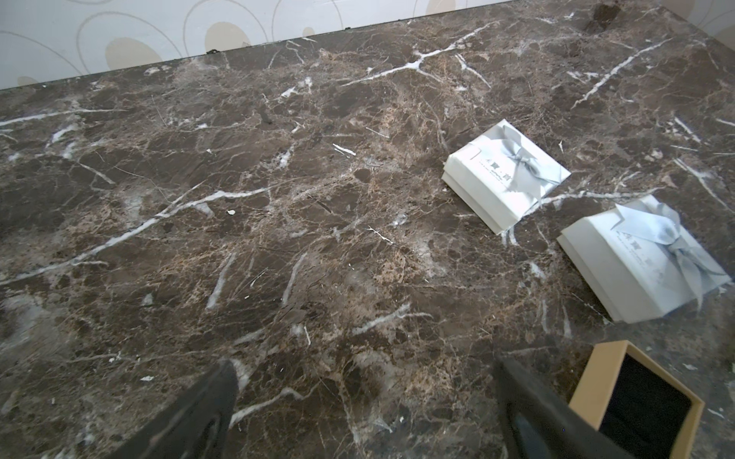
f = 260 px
Compared to the spot at (270, 338), how much farther from the lens is the spot at (662, 87) in inches? -> 6.2
What's the depth to the spot at (307, 204) in inches? -> 9.1
what depth is the spot at (569, 380) at
Report lengths in inches. -> 7.2
Is it the spot at (505, 312) or the spot at (624, 170) that's closer to the camera? -> spot at (505, 312)
From where this photo was taken, how far away is the spot at (192, 85) in inches? -> 11.3
